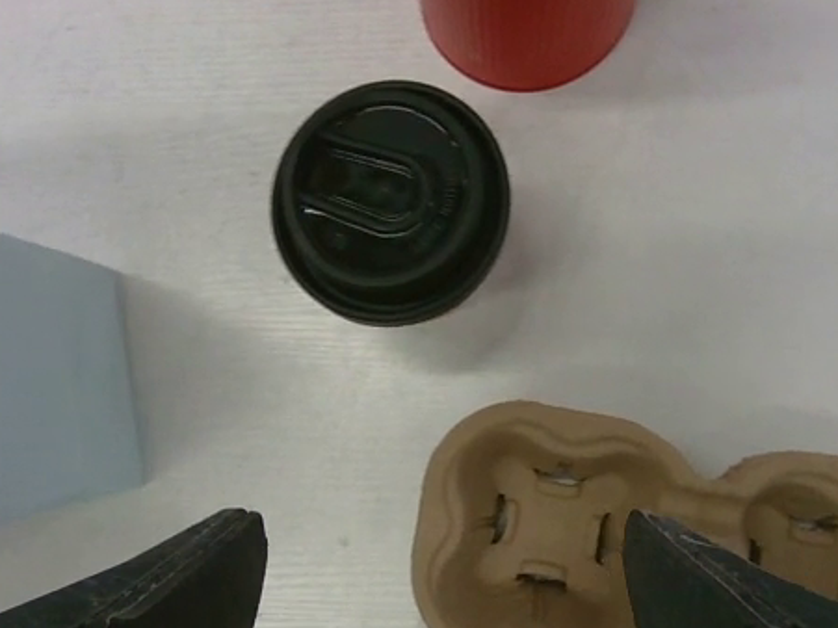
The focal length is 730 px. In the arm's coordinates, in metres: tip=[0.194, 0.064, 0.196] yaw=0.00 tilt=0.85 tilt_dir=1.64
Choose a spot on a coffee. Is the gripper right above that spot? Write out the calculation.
Coffee: pixel (389, 199)
Spot straight below the gripper: (464, 438)
Error right in the image: about -0.025 m
Error up in the image: about 0.084 m
Image right, in the arm's axes = (cos(yaw), sin(yaw)) = (cos(0.00), sin(0.00)) = (1.000, 0.000)
Image up, in the arm's axes = (-sin(yaw), cos(yaw)) = (0.000, 1.000)
Move = error right * image right + error up * image up = -0.025 * (1.000, 0.000) + 0.084 * (0.000, 1.000) = (-0.025, 0.084) m
Target = tip + move = (0.194, 0.064) + (-0.025, 0.084) = (0.169, 0.148) m
Distance to move = sqrt((-0.025)^2 + 0.084^2) = 0.088 m
Lined up (within 0.02 m)? 0.088 >= 0.02, so no
